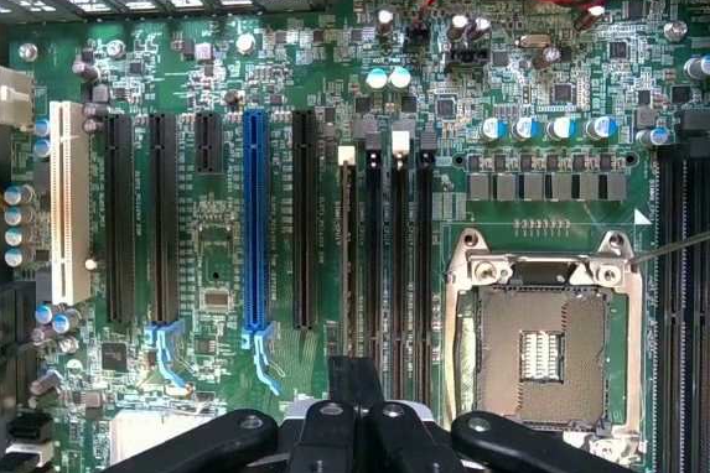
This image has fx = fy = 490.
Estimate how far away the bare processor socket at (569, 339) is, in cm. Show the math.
True size ≈ 7.7 cm
Endpoints: (445, 338), (641, 341)
Apparent size = √((641 - 445)² + (341 - 338)²) = 196 px
Depth = focal length × true size / apparent size = 490 × 7.7 / 196 = 19.2 cm
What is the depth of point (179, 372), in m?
0.21
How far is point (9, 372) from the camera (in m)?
0.20
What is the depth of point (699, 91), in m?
0.19
